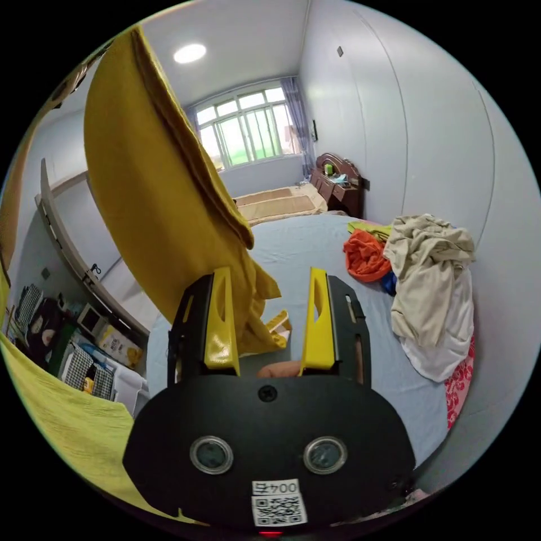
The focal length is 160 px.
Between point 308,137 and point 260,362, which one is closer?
point 260,362

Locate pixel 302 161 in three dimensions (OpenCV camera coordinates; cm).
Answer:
(66.3, -246.2, 288.0)

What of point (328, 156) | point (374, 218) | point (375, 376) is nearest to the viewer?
point (375, 376)

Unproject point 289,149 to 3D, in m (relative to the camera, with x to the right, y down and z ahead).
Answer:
(0.401, -2.777, 2.846)

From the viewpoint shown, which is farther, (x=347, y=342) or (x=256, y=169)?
(x=256, y=169)

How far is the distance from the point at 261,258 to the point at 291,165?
3244mm

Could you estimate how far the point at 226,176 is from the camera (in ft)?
10.14

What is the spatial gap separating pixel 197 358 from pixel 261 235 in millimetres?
886

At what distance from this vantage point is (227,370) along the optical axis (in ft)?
0.19

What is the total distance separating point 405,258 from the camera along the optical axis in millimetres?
331

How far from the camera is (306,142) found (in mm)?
2555

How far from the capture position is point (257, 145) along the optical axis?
279.8 centimetres

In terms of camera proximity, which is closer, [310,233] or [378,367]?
[378,367]

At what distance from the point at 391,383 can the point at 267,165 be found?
3.82 m

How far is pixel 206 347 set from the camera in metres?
0.06

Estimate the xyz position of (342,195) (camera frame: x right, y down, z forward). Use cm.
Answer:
(64.5, -72.0, 125.3)

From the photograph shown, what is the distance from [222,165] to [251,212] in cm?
211.0

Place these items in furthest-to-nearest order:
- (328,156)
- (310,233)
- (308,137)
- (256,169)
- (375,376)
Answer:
(256,169) → (308,137) → (328,156) → (310,233) → (375,376)

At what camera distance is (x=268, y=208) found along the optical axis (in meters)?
2.04

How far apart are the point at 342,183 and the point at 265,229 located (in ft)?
3.40

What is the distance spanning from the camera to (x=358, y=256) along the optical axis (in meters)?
0.54

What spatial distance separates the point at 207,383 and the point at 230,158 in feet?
13.40

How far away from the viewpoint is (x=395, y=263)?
0.38m
